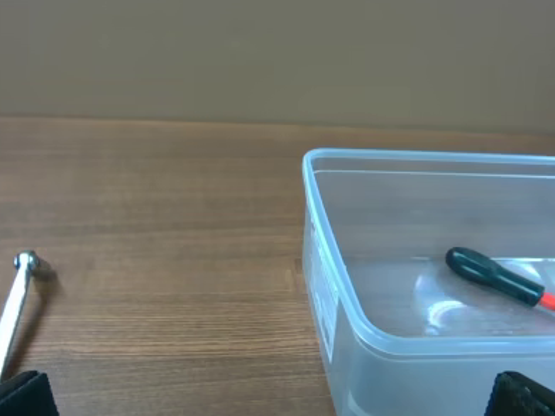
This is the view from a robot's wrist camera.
Would the screwdriver located at (470, 264) need to be nudged right or left to be horizontally centred in the image? Answer: left
Is the gripper's fingertip position past the screwdriver located at (470, 264) after moving 20 cm forward? (yes/no) Answer: No
